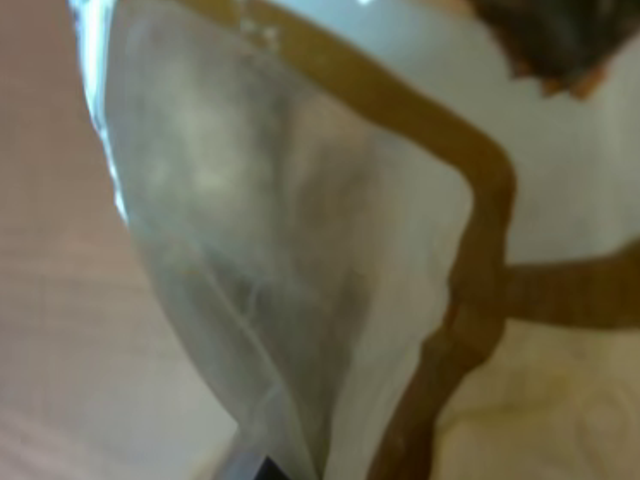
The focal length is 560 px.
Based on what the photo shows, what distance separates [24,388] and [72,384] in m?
0.029

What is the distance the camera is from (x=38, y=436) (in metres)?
0.350

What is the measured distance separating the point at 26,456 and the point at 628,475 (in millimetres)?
388

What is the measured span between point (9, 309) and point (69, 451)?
10.2 cm

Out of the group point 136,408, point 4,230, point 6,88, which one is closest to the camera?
point 136,408

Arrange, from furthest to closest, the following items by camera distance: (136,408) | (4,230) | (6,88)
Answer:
1. (6,88)
2. (4,230)
3. (136,408)

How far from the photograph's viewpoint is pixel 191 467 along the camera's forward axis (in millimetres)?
353

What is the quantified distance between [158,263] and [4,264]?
4.01 inches

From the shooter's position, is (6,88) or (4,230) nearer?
(4,230)

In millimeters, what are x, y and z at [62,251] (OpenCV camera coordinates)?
(-177, 8, 391)

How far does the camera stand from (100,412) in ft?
1.176

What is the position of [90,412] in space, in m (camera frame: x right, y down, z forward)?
(-0.146, 0.110, 0.358)

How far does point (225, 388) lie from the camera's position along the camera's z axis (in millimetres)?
372

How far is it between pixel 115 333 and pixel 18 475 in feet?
0.328

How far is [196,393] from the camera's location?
36.9 cm

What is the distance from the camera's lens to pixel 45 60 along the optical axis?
441 mm

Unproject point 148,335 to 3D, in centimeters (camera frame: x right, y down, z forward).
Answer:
(-11.5, 6.4, 37.8)

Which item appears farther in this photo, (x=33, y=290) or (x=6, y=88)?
(x=6, y=88)

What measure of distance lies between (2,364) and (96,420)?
0.234 ft

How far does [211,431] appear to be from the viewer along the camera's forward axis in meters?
0.361

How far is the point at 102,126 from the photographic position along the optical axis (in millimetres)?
424

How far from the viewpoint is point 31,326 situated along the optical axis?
37.2 centimetres
